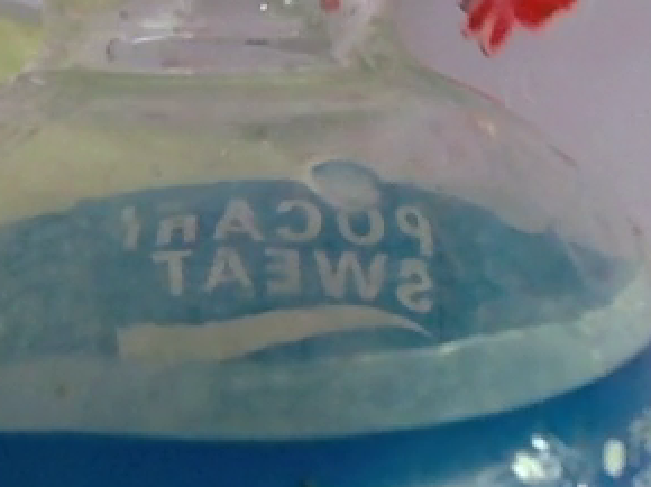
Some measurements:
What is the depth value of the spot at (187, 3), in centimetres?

It's roughly 6.8 centimetres from the lens.

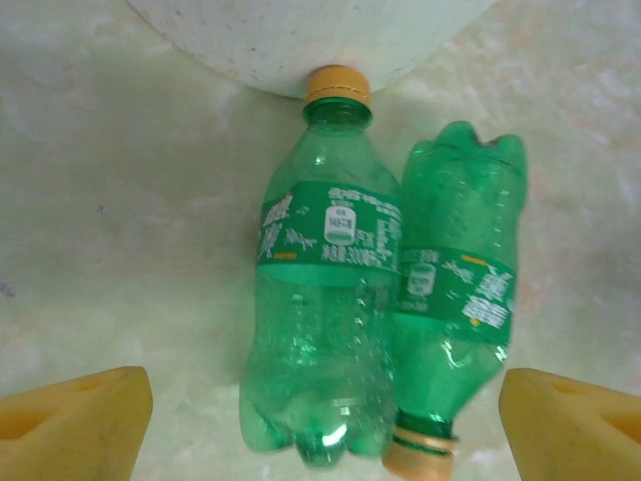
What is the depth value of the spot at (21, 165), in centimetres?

It's roughly 15.9 centimetres from the lens.

